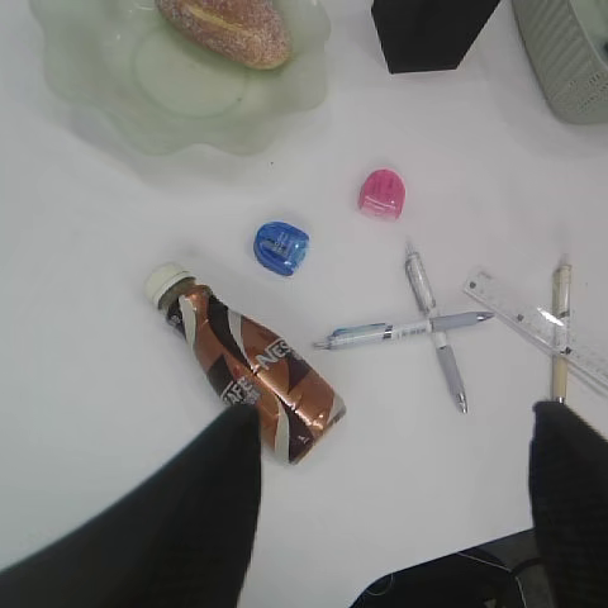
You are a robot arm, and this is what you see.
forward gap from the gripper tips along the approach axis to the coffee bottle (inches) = 10
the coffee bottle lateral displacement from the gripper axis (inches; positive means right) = -4
